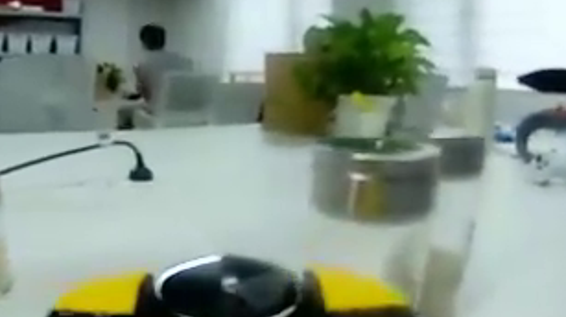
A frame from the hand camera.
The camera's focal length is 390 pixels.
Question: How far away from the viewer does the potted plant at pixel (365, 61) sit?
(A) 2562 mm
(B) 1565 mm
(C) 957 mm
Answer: C

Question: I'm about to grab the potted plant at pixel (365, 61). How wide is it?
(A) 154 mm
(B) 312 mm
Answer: B

